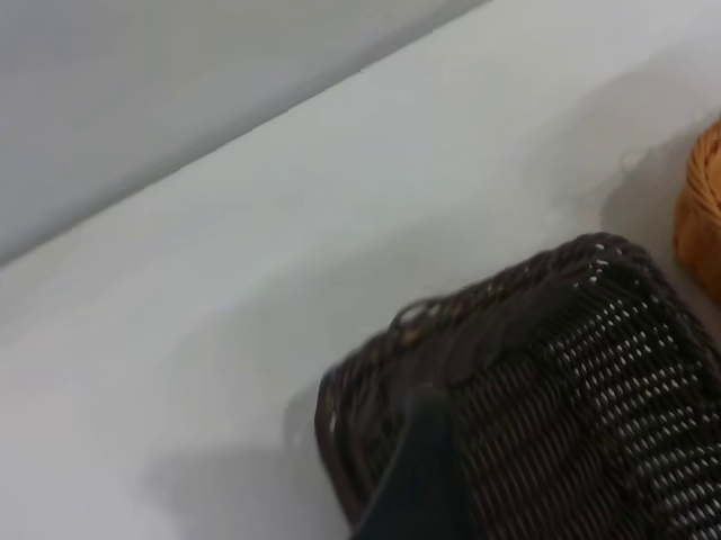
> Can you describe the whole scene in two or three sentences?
A dark woven basket sits at the lower right on a plain white surface, with a blurry dark shape in front of it at the bottom edge. Part of an orange-brown woven item shows at the right edge. A pale grey area runs diagonally across the upper left.
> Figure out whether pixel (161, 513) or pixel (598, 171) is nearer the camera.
pixel (161, 513)
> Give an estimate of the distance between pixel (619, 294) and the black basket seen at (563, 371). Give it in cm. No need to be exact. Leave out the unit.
6
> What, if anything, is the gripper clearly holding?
The gripper isn't clearly holding anything.
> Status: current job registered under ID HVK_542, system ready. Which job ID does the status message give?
HVK_542
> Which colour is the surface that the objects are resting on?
It is white.
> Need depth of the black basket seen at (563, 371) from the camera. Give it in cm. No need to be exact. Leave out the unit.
42
